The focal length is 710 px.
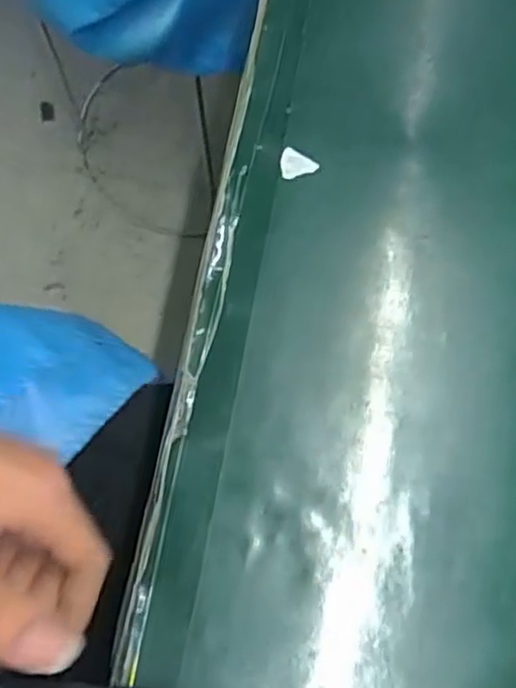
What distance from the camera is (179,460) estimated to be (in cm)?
30.5

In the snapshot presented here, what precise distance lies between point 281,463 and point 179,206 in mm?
889

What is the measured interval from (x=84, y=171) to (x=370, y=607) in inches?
40.13

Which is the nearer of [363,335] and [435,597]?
[435,597]

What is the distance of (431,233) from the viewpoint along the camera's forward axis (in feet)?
1.11

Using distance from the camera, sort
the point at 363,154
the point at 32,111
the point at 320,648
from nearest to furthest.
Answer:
the point at 320,648
the point at 363,154
the point at 32,111

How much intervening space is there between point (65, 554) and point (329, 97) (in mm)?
250

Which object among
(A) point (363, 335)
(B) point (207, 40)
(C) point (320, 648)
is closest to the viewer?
(C) point (320, 648)

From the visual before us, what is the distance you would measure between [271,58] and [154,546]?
0.812 feet

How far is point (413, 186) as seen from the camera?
1.139 feet

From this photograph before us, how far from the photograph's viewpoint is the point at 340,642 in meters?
0.28

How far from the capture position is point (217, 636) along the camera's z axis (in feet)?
0.93

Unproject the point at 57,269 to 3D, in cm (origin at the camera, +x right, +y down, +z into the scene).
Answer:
(-30.7, -11.7, 113.4)

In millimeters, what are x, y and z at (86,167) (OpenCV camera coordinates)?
(-274, -285, 1175)

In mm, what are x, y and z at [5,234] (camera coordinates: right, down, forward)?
(-406, -178, 1192)

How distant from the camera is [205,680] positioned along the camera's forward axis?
0.28 metres

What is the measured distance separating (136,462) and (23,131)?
89.8 cm

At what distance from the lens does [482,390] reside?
12.31 inches

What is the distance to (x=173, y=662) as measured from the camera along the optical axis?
0.28 metres

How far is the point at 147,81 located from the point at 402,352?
98.7 centimetres

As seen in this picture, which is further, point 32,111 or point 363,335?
point 32,111

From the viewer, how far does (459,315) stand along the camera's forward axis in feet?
1.07

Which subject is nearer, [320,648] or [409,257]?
[320,648]
